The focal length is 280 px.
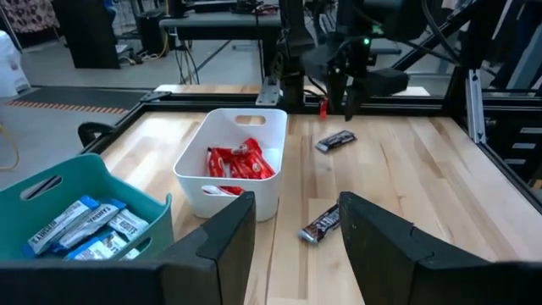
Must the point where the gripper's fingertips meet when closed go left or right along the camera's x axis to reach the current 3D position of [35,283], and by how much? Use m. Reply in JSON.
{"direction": "left", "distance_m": 0.041}

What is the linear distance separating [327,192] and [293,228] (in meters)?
0.088

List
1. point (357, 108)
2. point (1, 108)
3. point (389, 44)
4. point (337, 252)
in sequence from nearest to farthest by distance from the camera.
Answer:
1. point (337, 252)
2. point (357, 108)
3. point (389, 44)
4. point (1, 108)

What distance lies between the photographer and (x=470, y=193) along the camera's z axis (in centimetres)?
41.0

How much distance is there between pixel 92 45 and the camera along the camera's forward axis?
3.542m

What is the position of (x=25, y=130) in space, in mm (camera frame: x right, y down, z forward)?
(-2203, -222, 2415)

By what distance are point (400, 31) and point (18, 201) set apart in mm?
515

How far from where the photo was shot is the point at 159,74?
3.476 m

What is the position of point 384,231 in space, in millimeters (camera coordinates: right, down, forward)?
(29, 20, 71)

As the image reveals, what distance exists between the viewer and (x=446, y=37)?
1.712 feet

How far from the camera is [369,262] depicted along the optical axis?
0.259ft

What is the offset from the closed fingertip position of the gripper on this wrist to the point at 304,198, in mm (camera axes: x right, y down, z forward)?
(37, 47, 304)

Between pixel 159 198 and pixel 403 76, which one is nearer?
pixel 403 76

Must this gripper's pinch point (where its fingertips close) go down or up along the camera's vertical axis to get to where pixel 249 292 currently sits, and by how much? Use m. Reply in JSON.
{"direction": "down", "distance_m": 0.131}

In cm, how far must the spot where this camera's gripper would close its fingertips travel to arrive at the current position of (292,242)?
25.7

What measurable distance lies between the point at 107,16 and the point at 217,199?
3996mm

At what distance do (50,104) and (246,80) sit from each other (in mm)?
2080

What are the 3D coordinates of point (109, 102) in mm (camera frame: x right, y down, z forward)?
(-1710, -544, 2845)

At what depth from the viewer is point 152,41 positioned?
13.282 ft

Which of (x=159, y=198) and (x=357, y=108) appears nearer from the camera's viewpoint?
(x=159, y=198)

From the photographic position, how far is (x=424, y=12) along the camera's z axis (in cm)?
32.9

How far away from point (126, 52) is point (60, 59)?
1.156 m

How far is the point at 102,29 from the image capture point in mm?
3424

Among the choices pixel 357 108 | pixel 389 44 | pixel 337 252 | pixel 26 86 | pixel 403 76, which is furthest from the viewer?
pixel 26 86

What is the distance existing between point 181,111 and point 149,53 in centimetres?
411.4

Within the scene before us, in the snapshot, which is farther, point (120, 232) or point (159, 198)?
point (159, 198)

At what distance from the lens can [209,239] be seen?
0.221 feet
